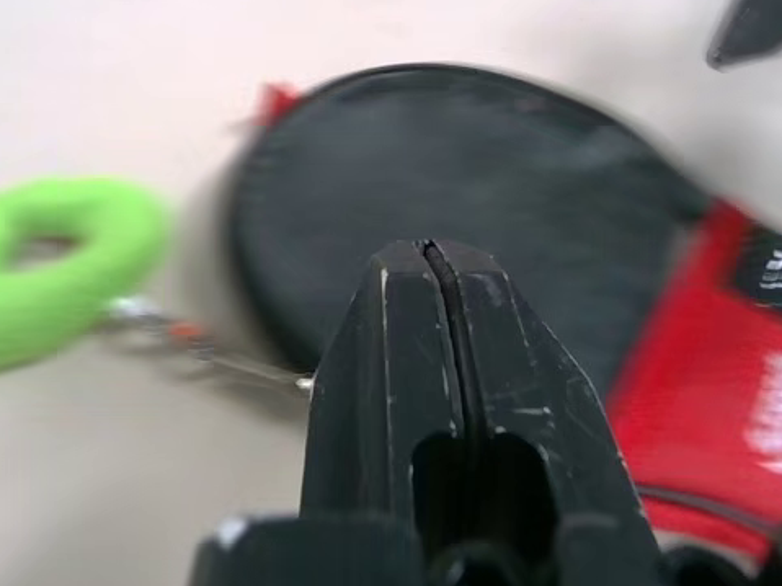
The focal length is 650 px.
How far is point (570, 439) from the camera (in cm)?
6.0
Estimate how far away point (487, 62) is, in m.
0.335
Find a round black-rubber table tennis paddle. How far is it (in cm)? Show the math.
Pixel: (423, 150)
Opposite edges: (227, 206), (681, 240)
Apparent size = √((681 - 227)² + (240 - 206)²) = 455 px
Physical size ≈ 16.1 cm
Distance from the camera = focal length · physical size / apparent size = 650 · 16.1 / 455 = 23.0 cm
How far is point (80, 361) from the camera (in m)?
0.191
